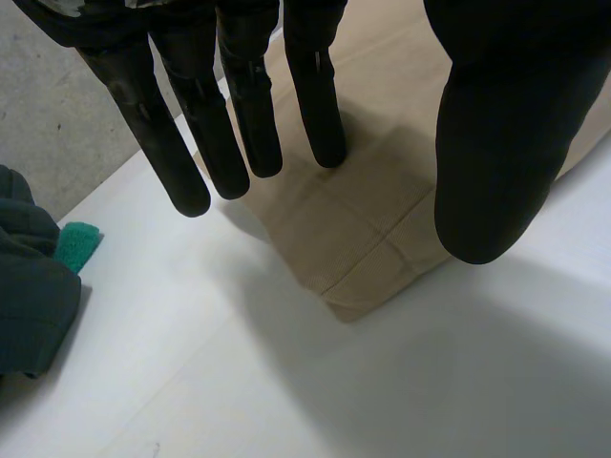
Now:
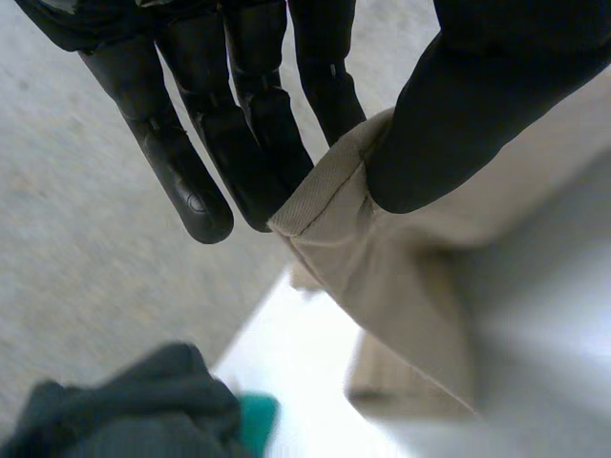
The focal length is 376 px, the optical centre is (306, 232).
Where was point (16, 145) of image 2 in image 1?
out of view
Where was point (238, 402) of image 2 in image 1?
[59, 229]
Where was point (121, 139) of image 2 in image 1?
out of view
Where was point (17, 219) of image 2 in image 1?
out of view
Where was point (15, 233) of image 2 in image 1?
out of view
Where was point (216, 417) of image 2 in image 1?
[29, 236]
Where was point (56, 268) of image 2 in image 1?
out of view
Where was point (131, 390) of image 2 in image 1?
out of view
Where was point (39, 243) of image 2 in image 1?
out of view
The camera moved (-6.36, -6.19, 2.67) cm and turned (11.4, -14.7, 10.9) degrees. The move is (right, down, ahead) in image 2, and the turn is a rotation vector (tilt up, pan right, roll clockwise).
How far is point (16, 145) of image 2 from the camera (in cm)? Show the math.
In image 1: out of view, so can't triangulate
Estimated depth ≈ 54.1 cm
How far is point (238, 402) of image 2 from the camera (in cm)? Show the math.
In image 1: (59, 229)
Lens distortion: small
With the camera's turn undone = (59, 229) rotated by (-11.4, 14.7, -10.9) degrees = (185, 335)
Parallax in y = 335 − 402 = -67 px
Pixels from centre = 335 − 232 = 103 px
Depth = (focal length × move down − pixels from centre × move ahead) ÷ parallax = (376 × (-6.19) − 103 × 2.67) ÷ (-67) = (-2327.44 − 275.01) ÷ (-67) = -2602.45 ÷ (-67) = 38.8 cm
